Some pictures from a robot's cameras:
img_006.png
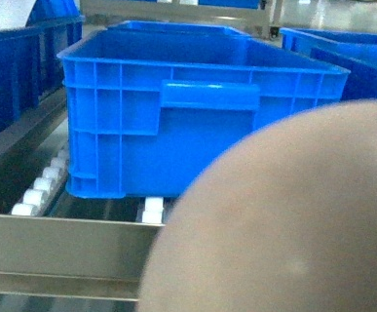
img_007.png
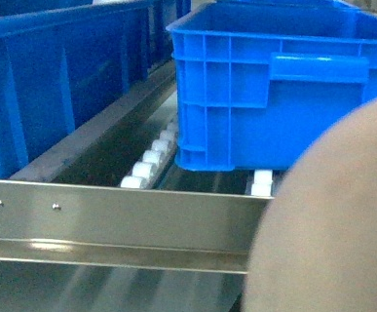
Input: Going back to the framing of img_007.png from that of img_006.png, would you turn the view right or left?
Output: left
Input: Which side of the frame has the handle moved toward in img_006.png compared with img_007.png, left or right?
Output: left
